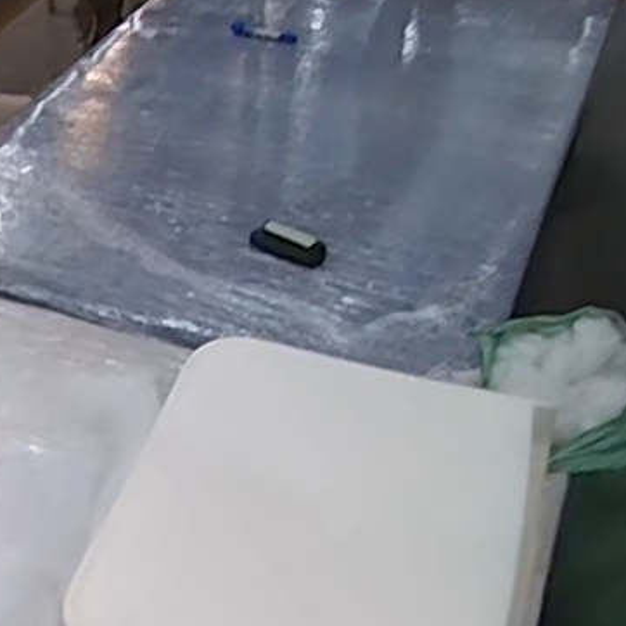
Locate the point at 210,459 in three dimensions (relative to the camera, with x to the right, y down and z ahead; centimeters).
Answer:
(-10.7, 15.3, 102.6)

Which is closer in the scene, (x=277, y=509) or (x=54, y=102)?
(x=277, y=509)

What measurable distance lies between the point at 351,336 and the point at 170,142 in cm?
52.9

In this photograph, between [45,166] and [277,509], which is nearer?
[277,509]

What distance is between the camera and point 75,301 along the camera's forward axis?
132.1 centimetres

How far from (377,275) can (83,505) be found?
542 mm

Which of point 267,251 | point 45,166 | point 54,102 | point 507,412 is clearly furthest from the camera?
point 54,102

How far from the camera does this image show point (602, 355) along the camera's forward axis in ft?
4.083

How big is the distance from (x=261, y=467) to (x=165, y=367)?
246mm

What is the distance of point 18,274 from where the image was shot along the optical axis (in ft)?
4.479

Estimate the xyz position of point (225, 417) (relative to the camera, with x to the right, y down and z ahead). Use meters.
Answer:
(-0.094, 0.113, 1.062)

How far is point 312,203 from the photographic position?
5.042 feet

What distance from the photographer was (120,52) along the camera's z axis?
6.567 feet

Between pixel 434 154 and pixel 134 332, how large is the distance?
0.594m

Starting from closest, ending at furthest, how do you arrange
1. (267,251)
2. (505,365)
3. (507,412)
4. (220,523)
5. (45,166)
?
(220,523) → (507,412) → (505,365) → (267,251) → (45,166)

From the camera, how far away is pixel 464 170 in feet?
5.210

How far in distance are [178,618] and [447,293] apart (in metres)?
0.643

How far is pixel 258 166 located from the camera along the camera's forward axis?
1638mm

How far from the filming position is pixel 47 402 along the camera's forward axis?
1.193 m

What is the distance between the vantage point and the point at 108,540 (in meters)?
0.946

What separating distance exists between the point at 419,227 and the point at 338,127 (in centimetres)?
29.6

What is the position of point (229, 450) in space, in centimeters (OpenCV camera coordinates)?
(-8.9, 14.7, 104.9)

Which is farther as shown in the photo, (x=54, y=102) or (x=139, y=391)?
(x=54, y=102)
